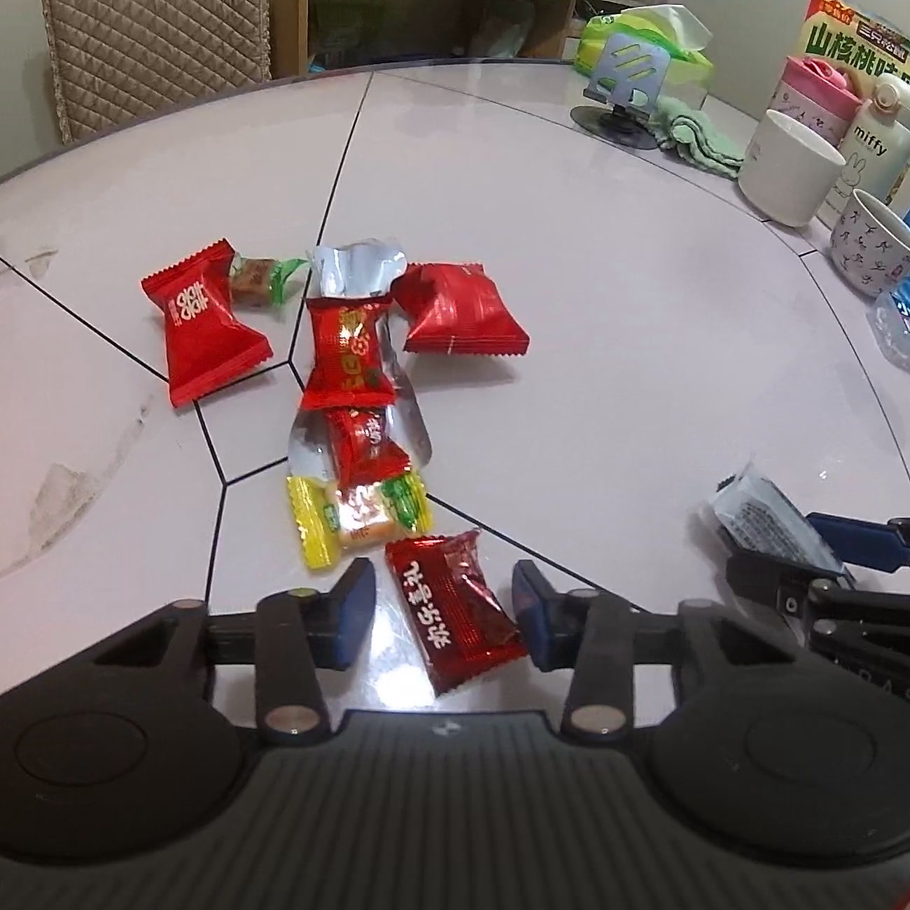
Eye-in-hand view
Input: Is the strip of image to the left of the patterned cup wider than the strip to its right?
A. yes B. no
Output: A. yes
Input: Once the image is turned upside down by a half-turn rotation, is the patterned cup on the right or left of the dark red candy packet located at (465, 633)?
A. right B. left
Output: B. left
Input: If a second camera were placed far out along the first camera's view direction, facing back at it, which object would it see as more distant, the dark red candy packet located at (465, 633) or the patterned cup?
A. the patterned cup B. the dark red candy packet
Output: B. the dark red candy packet
Input: If the patterned cup were moved to exactly where the dark red candy packet located at (465, 633) is, would it look bigger in the photo?
A. yes B. no
Output: A. yes
